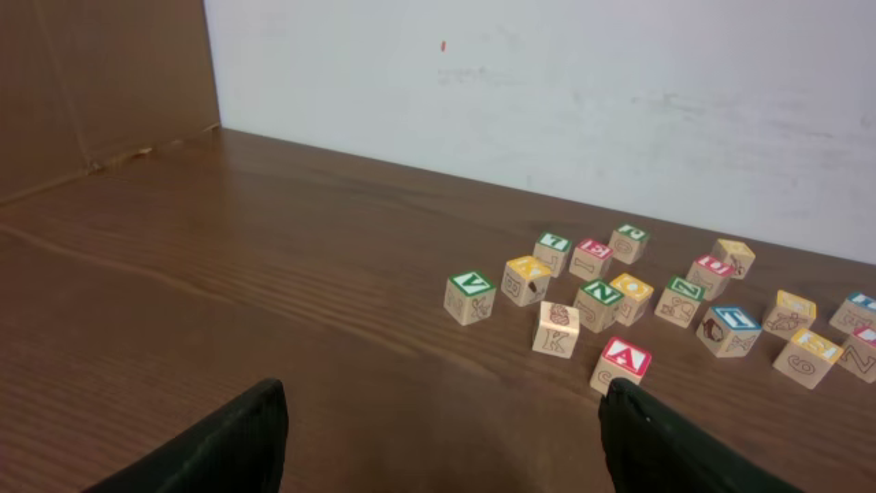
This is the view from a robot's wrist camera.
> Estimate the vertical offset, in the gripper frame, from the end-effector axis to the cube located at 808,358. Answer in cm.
15.4 cm down.
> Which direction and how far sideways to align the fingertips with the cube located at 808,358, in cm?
28.4 cm right.
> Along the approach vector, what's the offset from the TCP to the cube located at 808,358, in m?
0.197 m.
